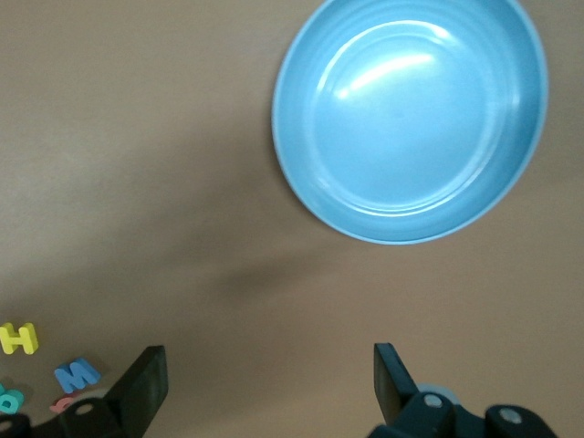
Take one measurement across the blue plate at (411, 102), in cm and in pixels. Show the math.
True size ≈ 19.8 cm
Edge pixels: (273, 121), (543, 121)
Apparent size = 543 − 273 = 270 px
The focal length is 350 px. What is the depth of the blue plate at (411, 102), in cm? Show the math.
Depth = focal length × true size / apparent size = 350 × 19.8 / 270 = 25.7 cm
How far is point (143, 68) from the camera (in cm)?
27.3
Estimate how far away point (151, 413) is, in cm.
13.3
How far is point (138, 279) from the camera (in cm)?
32.9
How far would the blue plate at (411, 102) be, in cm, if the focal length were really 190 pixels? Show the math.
Depth = focal length × true size / apparent size = 190 × 19.8 / 270 = 13.9 cm
